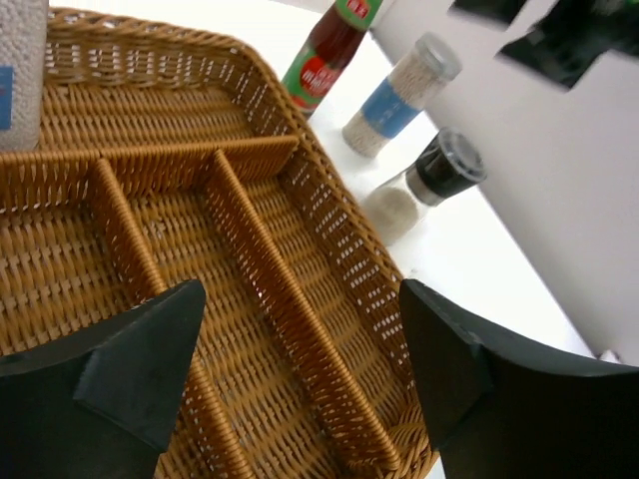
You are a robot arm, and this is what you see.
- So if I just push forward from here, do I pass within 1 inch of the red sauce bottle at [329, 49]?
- no
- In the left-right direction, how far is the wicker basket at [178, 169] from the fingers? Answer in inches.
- Probably 3.8 inches to the left.
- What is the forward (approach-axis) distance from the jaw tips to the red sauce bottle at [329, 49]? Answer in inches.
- The red sauce bottle at [329, 49]: 12.9 inches.
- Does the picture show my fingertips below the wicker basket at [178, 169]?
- Yes.
